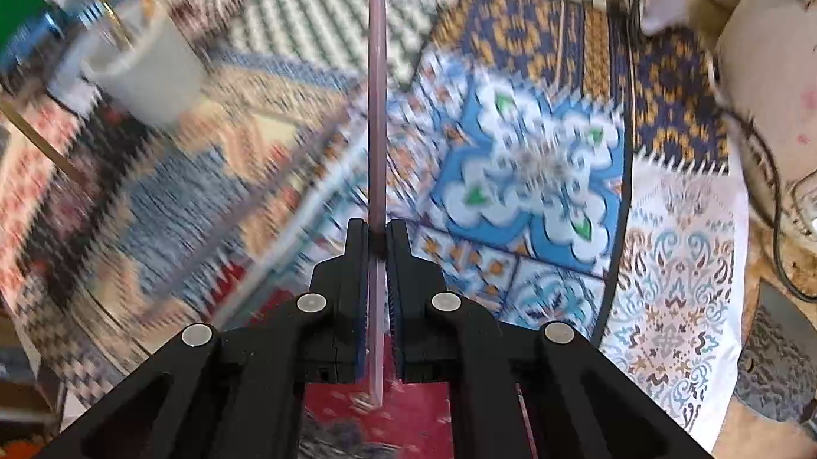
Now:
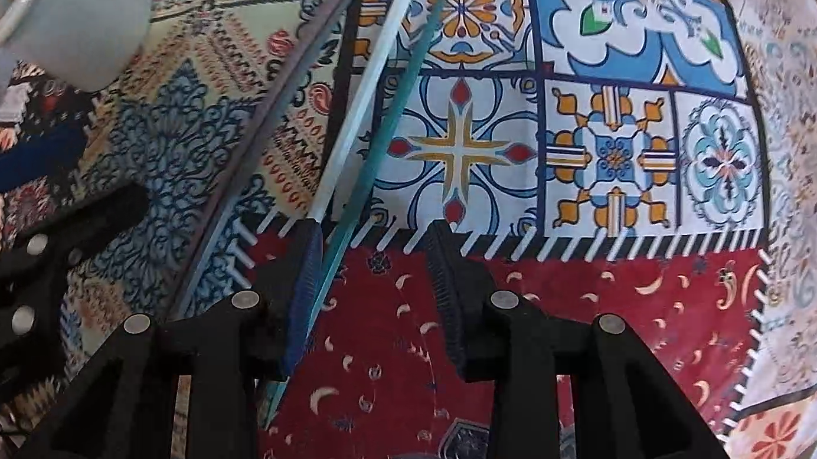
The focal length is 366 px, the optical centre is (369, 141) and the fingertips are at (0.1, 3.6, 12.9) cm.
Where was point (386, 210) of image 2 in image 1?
[301, 272]
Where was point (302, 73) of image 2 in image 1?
[285, 178]
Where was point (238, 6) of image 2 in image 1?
[260, 114]
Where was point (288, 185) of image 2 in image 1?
[257, 242]
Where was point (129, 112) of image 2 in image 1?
[174, 156]
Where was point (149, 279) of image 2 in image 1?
[159, 267]
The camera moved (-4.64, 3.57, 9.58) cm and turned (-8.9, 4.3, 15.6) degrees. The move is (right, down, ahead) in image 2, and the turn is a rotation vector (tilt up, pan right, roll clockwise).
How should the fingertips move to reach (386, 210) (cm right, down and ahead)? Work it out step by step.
In image 1: (301, 272)
Lens distortion: small
Corrected for the turn = (301, 272) rotated by (8.9, -4.3, -15.6) degrees = (305, 229)
Shift in x = 305 - 386 = -81 px
Pixels from centre = 305 - 369 = -64 px
Depth = (focal length * move right - pixels from centre * move ahead) / shift = (366 * (-4.64) - (-64) * 9.58) / (-81) = (-1698.24 - (-613.12)) / (-81) = -1085.12 / (-81) = 13.4 cm
Right of the camera = (x - centre x) * depth / focal length = (386 - 369) * 13.4 / 366 = 0.6 cm
Down from the camera = (y - centre y) * depth / focal length = (210 - 141) * 13.4 / 366 = 2.5 cm
From the fingertips = (right, down, depth) - fingertips = (0.6, 2.5, 13.4) - (0.1, 3.6, 12.9) = (0.5, -1.1, 0.5) cm
Between the fingers? maybe
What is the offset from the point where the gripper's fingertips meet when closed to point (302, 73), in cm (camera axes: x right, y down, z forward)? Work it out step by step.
In image 1: (285, 178)
Lens distortion: small
Corrected for the turn = (285, 178) rotated by (8.9, -4.3, -15.6) degrees = (262, 147)
Shift in y = 147 - 73 = 74 px
Pixels from centre = 147 - 141 = 6 px
Depth = (focal length * move down - pixels from centre * move ahead) / shift = (366 * 3.57 - 6 * 9.58) / 74 = (1306.62 - 57.48) / 74 = 1249.14 / 74 = 16.9 cm
Right of the camera = (x - centre x) * depth / focal length = (302 - 369) * 16.9 / 366 = -3.1 cm
Down from the camera = (y - centre y) * depth / focal length = (73 - 141) * 16.9 / 366 = -3.1 cm
From the fingertips = (right, down, depth) - fingertips = (-3.1, -3.1, 16.9) - (0.1, 3.6, 12.9) = (-3.2, -6.7, 4.0) cm
Between the fingers? no
